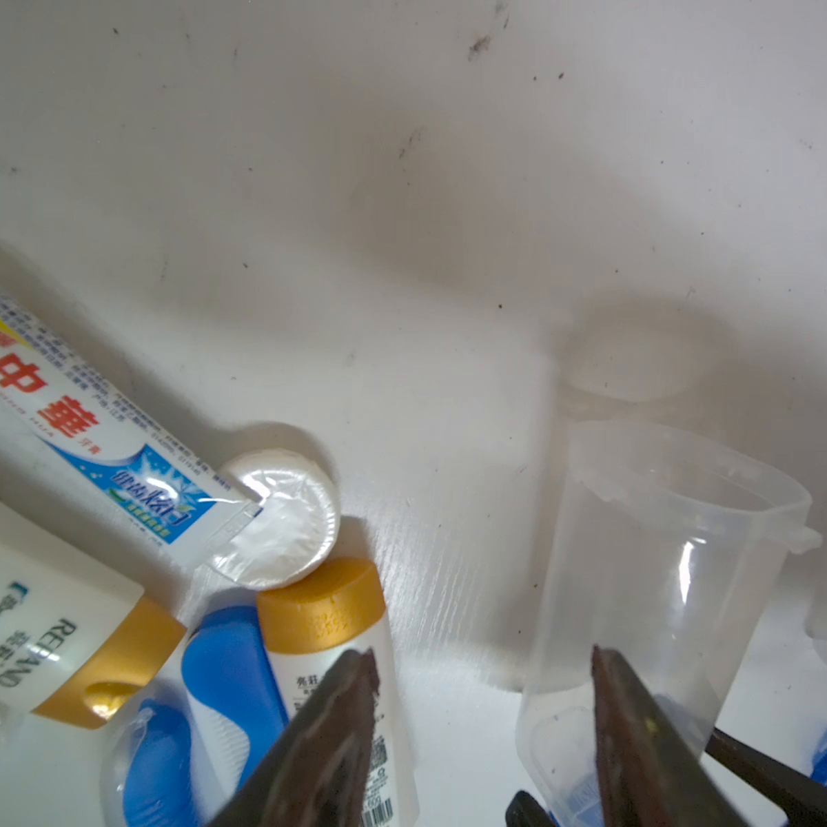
the toothpaste tube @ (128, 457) left-right relation to gripper - Left.
left or right from the jaws to the white bottle @ (9, 610) - Left.
forward distance from the fingertips along the gripper's pointing direction to the toothpaste tube - 5 cm.
TCP vertical move in camera frame for the toothpaste tube - Up.
fingers to the white bottle @ (9, 610) forward along the gripper's axis - 3 cm.
